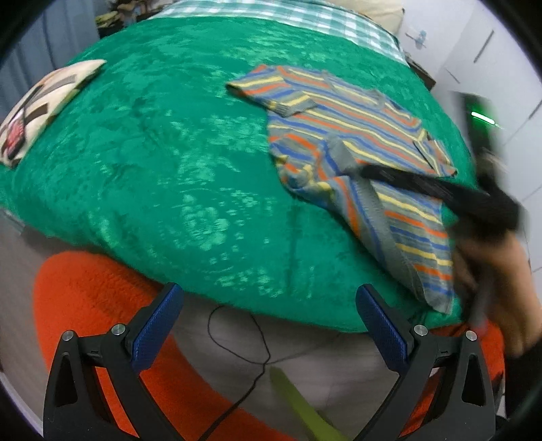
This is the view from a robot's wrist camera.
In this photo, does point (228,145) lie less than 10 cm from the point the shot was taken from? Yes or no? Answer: No
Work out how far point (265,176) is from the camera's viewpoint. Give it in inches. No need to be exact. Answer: 11 in
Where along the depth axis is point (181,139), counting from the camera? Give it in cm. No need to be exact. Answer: 28 cm
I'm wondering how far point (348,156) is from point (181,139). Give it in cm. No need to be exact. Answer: 24 cm
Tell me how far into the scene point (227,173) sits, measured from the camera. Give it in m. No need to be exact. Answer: 0.26 m
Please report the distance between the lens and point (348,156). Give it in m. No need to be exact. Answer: 0.24 m
